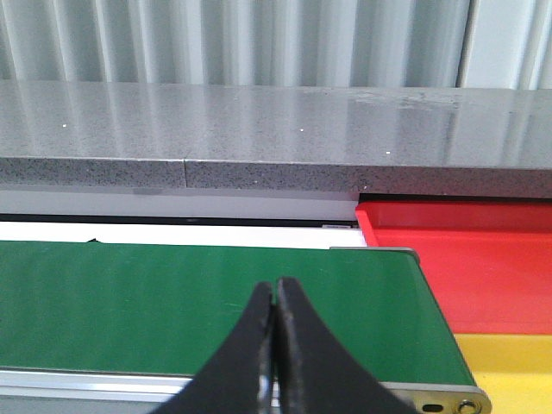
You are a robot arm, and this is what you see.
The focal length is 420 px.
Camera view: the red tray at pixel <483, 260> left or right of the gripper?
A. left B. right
B

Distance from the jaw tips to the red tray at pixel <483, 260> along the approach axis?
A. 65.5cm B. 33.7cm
B

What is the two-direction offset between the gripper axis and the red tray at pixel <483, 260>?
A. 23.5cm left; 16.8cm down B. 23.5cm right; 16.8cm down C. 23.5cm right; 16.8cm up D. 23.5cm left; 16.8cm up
B

